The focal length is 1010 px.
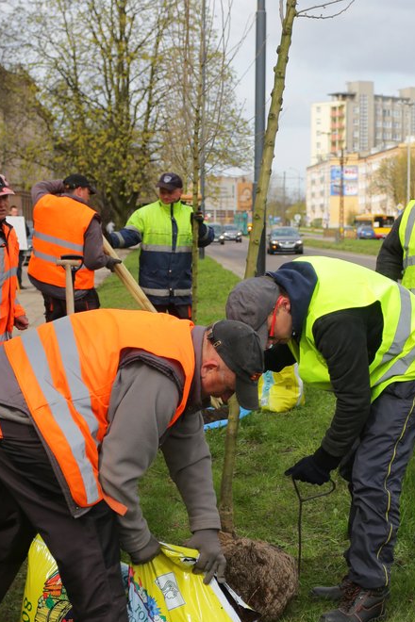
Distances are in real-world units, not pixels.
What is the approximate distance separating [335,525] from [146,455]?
2250 mm

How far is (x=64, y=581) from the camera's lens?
3504 millimetres

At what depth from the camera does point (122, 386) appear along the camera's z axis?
329 centimetres

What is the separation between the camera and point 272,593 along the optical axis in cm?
414

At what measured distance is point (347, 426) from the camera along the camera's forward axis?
12.8 ft

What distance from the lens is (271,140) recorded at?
4.73 m

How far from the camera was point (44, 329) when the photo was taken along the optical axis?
3.46 m

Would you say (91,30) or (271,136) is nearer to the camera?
(271,136)

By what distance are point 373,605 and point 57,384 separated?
5.51ft

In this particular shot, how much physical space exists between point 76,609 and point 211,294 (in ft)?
52.6

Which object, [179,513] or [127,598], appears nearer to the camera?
[127,598]

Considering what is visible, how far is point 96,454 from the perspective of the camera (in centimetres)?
335

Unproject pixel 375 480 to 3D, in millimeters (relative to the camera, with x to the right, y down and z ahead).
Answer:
(691, 696, 4116)

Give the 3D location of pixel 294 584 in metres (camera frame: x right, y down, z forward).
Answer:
(0.37, 1.15, 4.23)

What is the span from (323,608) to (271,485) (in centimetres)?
184

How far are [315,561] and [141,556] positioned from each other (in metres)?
1.40

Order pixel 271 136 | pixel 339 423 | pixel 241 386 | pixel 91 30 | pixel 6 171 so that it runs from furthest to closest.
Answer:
1. pixel 6 171
2. pixel 91 30
3. pixel 271 136
4. pixel 339 423
5. pixel 241 386

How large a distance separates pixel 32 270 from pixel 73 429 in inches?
195

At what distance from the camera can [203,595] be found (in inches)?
151

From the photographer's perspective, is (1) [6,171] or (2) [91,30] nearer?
(2) [91,30]

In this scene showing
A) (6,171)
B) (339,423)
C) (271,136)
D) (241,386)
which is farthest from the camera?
(6,171)

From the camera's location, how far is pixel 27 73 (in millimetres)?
31229

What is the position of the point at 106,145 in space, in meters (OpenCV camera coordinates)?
(-2.90, -4.77, 29.36)
